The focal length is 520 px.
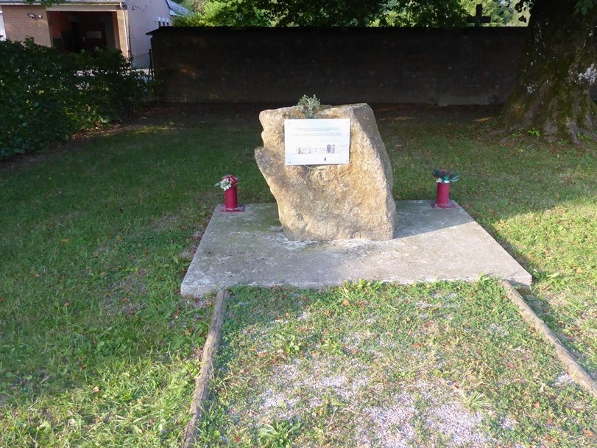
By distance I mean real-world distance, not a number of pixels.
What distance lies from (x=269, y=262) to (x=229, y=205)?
157 cm

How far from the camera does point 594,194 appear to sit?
6.54 m

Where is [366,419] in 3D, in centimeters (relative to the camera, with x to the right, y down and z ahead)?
(37, 107, 284)

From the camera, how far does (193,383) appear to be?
10.4 feet

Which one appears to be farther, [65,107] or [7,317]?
[65,107]

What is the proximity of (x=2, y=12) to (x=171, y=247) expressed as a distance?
2654 centimetres

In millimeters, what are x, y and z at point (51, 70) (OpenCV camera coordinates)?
(-4510, -2804, 9621)

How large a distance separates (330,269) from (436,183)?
2576mm

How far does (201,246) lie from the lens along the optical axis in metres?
5.01

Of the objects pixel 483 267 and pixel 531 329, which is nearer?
pixel 531 329

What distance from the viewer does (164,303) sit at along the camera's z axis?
4123 millimetres

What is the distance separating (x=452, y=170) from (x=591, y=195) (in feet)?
6.47

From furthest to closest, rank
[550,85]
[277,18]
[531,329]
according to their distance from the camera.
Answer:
[277,18] → [550,85] → [531,329]

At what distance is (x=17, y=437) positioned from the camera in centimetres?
283

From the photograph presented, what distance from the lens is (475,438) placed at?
2691 millimetres

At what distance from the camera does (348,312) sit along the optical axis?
388 centimetres

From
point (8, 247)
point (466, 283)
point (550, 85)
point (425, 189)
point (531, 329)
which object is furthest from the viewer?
point (550, 85)

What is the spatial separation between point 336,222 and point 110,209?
289 cm

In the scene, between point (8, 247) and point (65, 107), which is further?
point (65, 107)

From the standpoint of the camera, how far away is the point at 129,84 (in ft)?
42.5

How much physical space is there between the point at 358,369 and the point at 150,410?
125cm

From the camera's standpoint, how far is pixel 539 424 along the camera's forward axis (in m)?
2.76

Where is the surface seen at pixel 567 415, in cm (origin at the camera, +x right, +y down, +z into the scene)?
(148, 105, 282)
